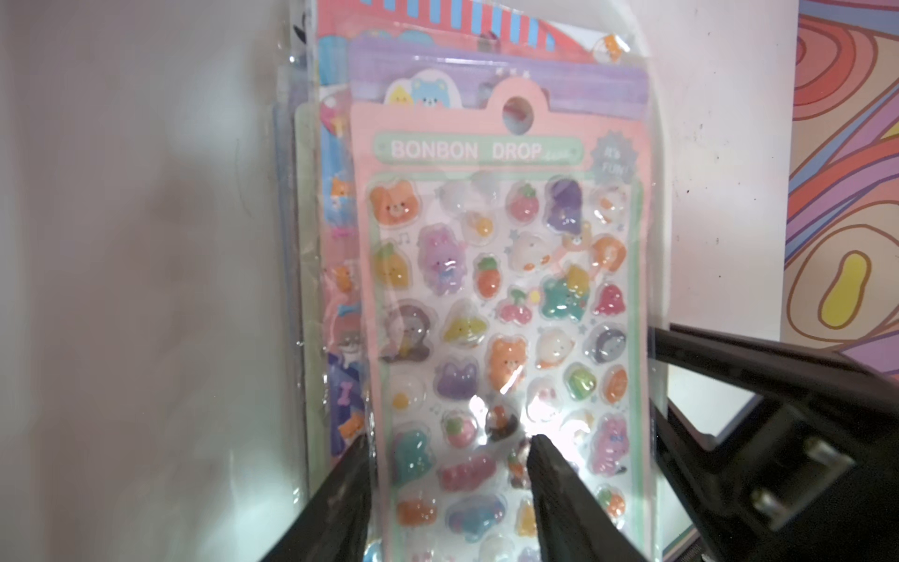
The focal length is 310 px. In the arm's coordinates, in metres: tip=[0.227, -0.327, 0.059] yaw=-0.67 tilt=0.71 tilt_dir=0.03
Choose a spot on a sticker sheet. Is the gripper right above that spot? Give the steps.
Sticker sheet: pixel (501, 197)
Where the gripper would land: (440, 445)
Error right in the picture ≈ 0.016 m
Error up in the picture ≈ 0.073 m
Picture right, in the arm's axes = (cos(yaw), sin(yaw)) = (cos(-0.67), sin(-0.67)) = (0.784, -0.621)
Picture up, in the arm's axes = (-sin(yaw), cos(yaw)) = (0.621, 0.784)
Move = error right × picture right + error up × picture up = 0.016 × (0.784, -0.621) + 0.073 × (0.621, 0.784) = (0.058, 0.047) m
Goal = tip + move = (0.227, -0.327) + (0.058, 0.047) = (0.285, -0.280) m
Distance to move = √(0.058² + 0.047²) = 0.075 m
Lined up (within 0.02 m)? 0.075 ≥ 0.02, so no
